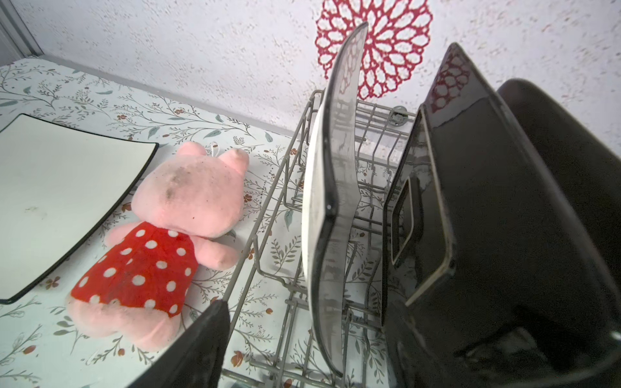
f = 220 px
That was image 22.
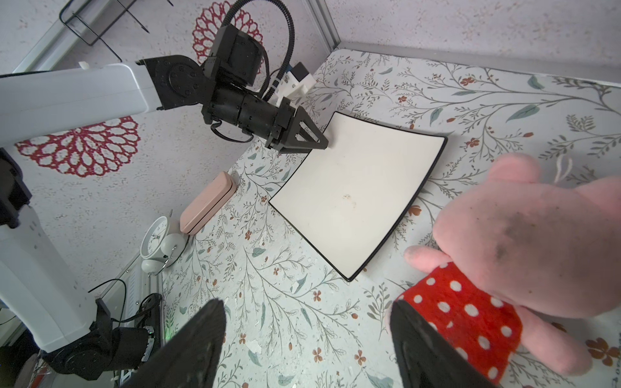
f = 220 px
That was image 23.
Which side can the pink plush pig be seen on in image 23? Right
